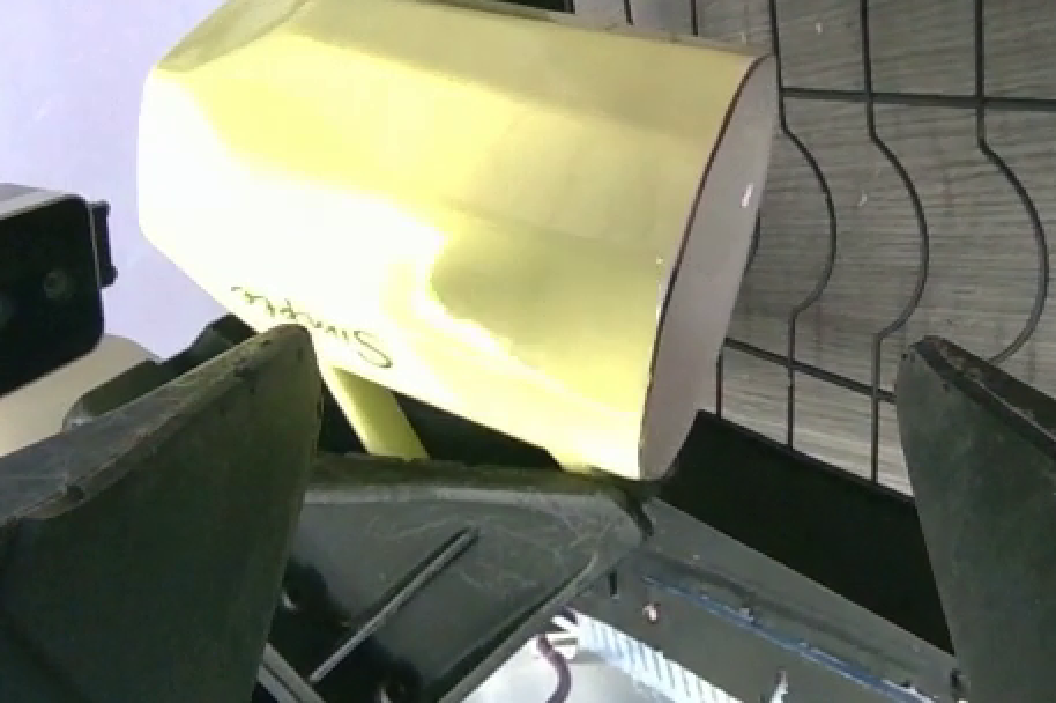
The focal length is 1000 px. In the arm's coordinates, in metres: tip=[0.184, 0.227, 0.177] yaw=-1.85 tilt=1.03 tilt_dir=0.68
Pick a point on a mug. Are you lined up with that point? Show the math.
Mug: at (456, 174)
Where the gripper would land, going straight down: (629, 351)
Gap right in the image ≈ -0.029 m
Gap up in the image ≈ 0.023 m
Image right, in the arm's axes = (cos(yaw), sin(yaw)) = (cos(-1.85), sin(-1.85)) = (-0.276, -0.961)
Image up, in the arm's axes = (-sin(yaw), cos(yaw)) = (0.961, -0.276)
Move = gap right × image right + gap up × image up = -0.029 × (-0.276, -0.961) + 0.023 × (0.961, -0.276) = (0.030, 0.022) m
Goal = tip + move = (0.184, 0.227) + (0.030, 0.022) = (0.214, 0.249) m
Distance to move = √(0.030² + 0.022²) = 0.037 m
Lined up (within 0.02 m)? 0.037 ≥ 0.02, so no
